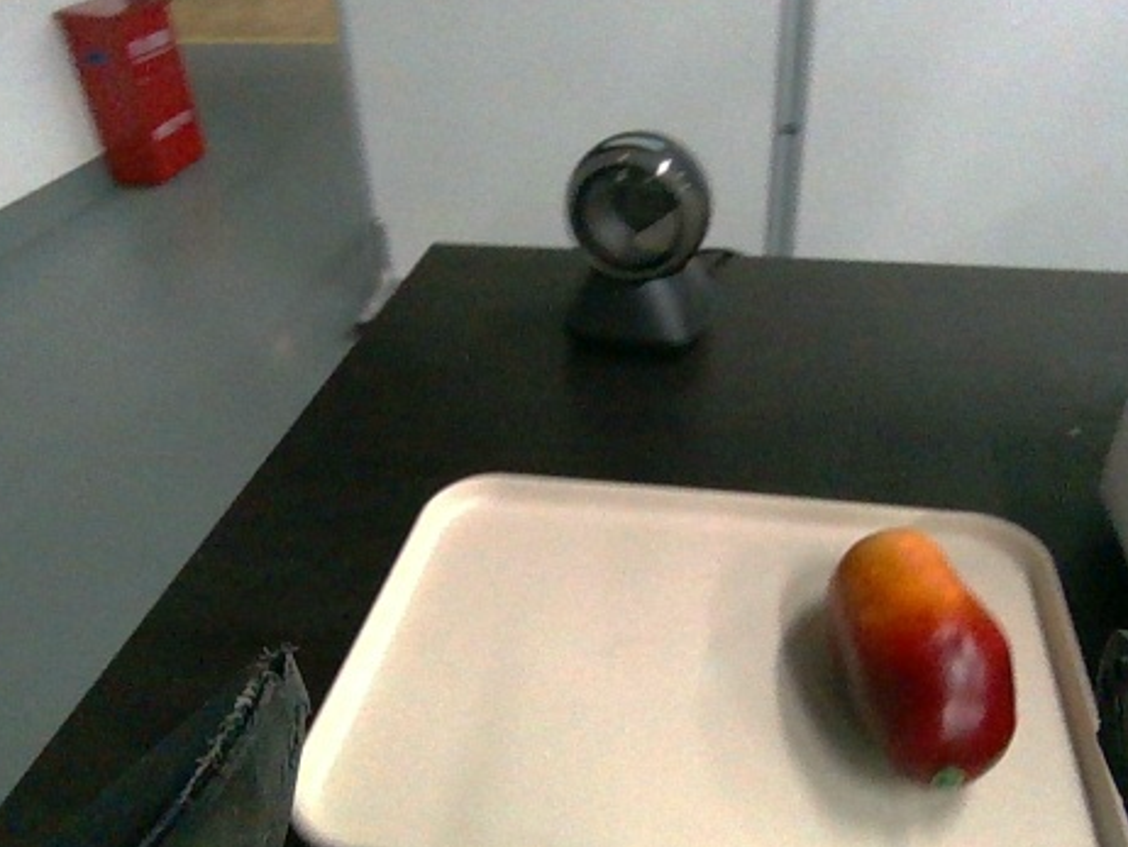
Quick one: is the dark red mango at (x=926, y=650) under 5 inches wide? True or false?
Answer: true
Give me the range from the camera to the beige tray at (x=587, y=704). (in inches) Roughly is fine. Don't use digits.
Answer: sixteen inches
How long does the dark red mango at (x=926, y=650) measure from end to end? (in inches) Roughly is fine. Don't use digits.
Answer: four inches
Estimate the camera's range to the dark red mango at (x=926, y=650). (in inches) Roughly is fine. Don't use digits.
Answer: fourteen inches
